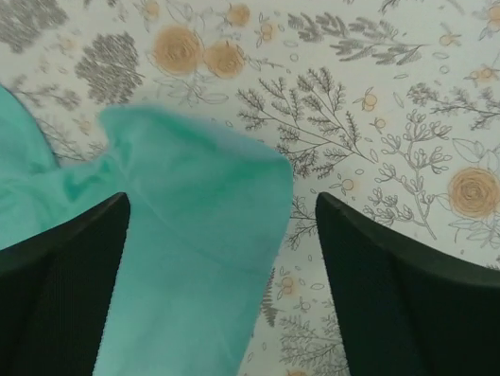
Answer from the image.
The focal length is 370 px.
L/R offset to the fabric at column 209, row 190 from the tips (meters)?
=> left 0.012 meters
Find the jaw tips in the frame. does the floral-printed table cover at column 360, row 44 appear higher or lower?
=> higher
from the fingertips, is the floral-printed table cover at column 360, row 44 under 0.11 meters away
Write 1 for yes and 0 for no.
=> 0
